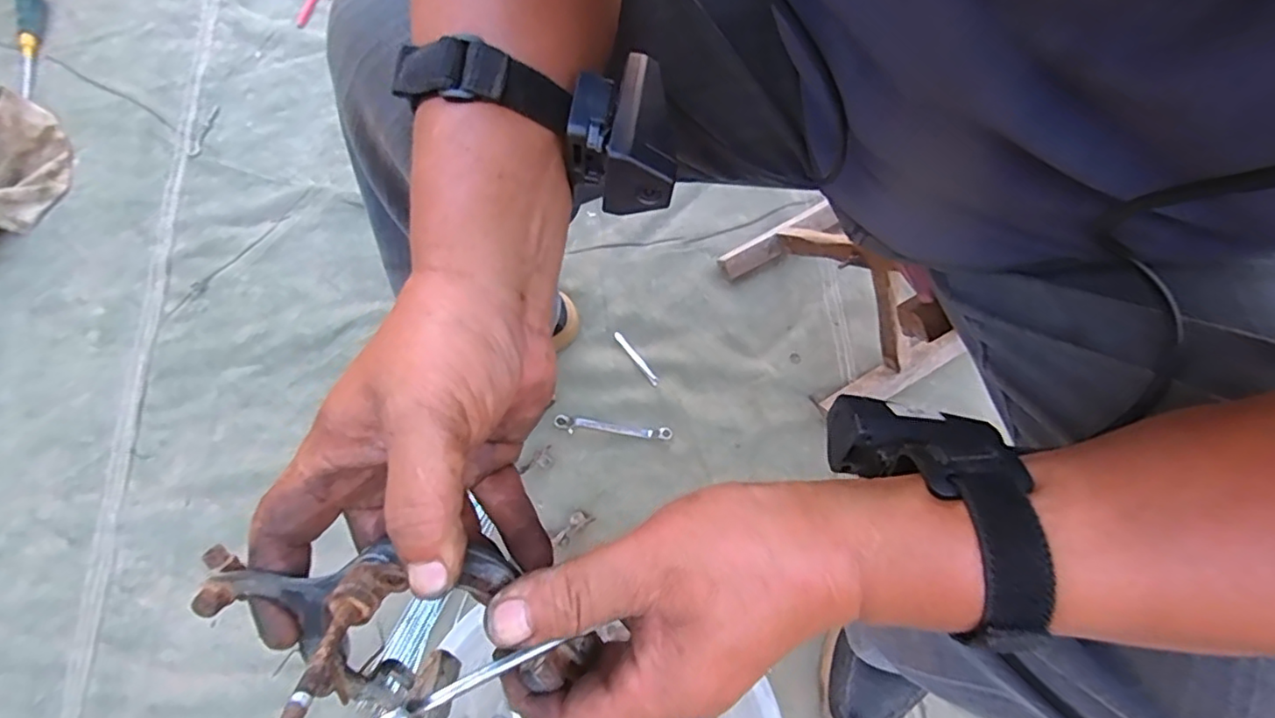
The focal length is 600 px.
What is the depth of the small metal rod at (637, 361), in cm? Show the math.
Edges: (614, 331), (658, 384)
Actual size: about 8.8 cm
Apparent size = sqrt((658 - 614)^2 + (384 - 331)^2) = 69 px
Distance from the camera = focal length * actual size / apparent size = 600 * 8.8 / 69 = 76.5 cm
